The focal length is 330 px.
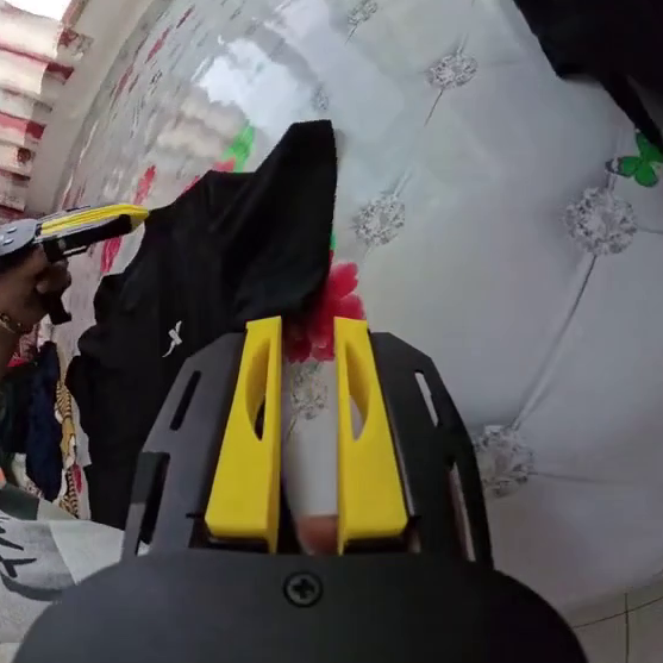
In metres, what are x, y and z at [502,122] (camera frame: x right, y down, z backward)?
(0.107, -0.125, -0.166)

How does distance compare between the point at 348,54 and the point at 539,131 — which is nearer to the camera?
the point at 539,131

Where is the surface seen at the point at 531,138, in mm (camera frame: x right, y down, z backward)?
(117, -108, -155)

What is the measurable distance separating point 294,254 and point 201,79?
47.6 cm

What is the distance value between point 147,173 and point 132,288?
253mm

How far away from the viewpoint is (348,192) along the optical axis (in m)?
0.230

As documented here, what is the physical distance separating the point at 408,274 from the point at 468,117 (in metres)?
0.112

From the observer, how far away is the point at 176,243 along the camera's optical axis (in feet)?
1.222

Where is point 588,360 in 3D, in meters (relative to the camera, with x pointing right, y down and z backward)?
(0.119, 0.013, -0.130)

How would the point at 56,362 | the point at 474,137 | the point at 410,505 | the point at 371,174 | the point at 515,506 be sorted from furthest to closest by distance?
the point at 56,362
the point at 371,174
the point at 474,137
the point at 515,506
the point at 410,505

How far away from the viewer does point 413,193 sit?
0.198m

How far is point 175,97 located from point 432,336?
0.693 metres

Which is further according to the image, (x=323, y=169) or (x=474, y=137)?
(x=323, y=169)

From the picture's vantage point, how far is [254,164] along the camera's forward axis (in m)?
0.307

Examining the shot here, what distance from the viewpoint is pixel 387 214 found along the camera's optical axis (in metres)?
0.208

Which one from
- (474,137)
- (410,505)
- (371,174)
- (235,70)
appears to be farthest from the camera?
(235,70)

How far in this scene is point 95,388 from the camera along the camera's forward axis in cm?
52.4

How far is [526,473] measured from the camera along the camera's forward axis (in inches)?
5.46

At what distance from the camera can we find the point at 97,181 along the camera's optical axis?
88.9cm

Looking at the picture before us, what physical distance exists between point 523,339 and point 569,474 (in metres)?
0.068

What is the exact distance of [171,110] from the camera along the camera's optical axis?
52.1 centimetres

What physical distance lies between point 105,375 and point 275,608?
59.3 cm

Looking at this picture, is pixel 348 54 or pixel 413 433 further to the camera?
pixel 348 54
